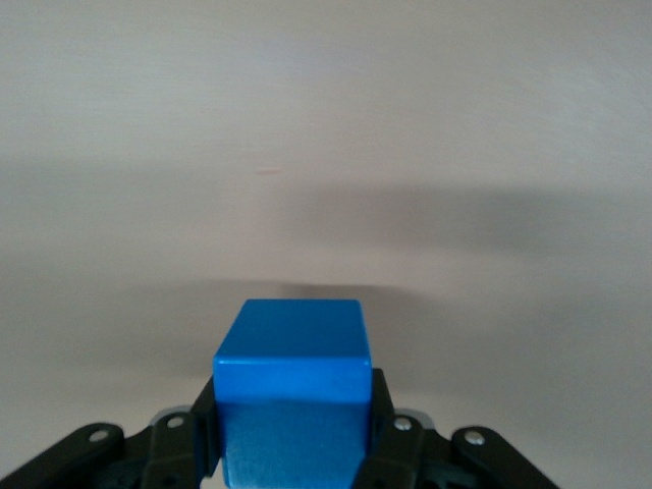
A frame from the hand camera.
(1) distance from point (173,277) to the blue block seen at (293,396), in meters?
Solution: 0.109 meters
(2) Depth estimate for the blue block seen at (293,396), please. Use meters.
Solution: 0.124 meters
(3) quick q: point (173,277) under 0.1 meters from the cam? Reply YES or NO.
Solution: NO
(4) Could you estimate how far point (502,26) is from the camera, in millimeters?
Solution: 171 millimeters
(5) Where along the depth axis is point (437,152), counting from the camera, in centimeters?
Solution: 18.5 centimeters
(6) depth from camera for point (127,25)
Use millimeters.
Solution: 174 millimeters
